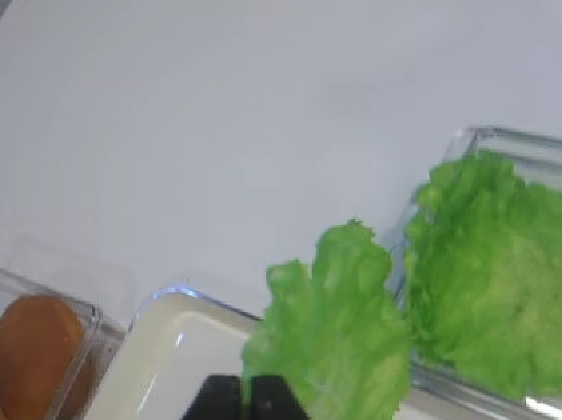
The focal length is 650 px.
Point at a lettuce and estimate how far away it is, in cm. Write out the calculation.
Pixel: (527, 274)
Edges: (475, 381), (556, 191)
Apparent size = √((556 − 475)² + (381 − 191)²) = 207 px
Real size ≈ 11.0 cm
Distance from the camera = focal length × real size ÷ apparent size = 650 × 11.0 ÷ 207 = 34.5 cm
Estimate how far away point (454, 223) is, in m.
0.319
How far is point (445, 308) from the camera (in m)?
0.332
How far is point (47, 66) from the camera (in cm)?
63.0
